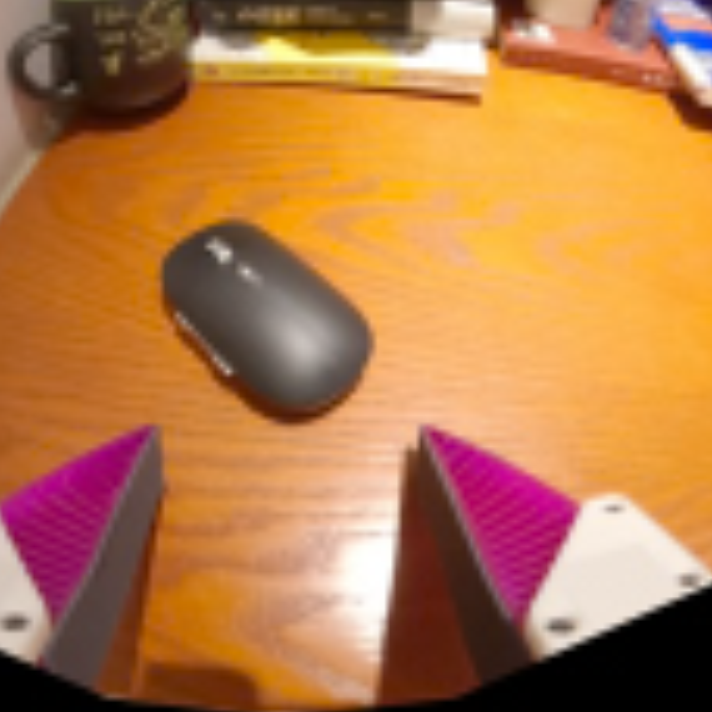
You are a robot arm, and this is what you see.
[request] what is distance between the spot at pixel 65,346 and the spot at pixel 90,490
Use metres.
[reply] roughly 0.136 metres
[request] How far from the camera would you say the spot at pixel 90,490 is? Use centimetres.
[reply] It's roughly 12.1 centimetres from the lens.
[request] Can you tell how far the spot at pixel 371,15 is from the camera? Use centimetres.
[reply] I'd estimate 33.0 centimetres.
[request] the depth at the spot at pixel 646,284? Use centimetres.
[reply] It's about 26.9 centimetres away.
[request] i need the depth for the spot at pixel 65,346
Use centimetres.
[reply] Roughly 23.1 centimetres from the viewpoint.
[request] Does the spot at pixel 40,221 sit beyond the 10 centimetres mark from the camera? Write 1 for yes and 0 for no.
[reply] 1
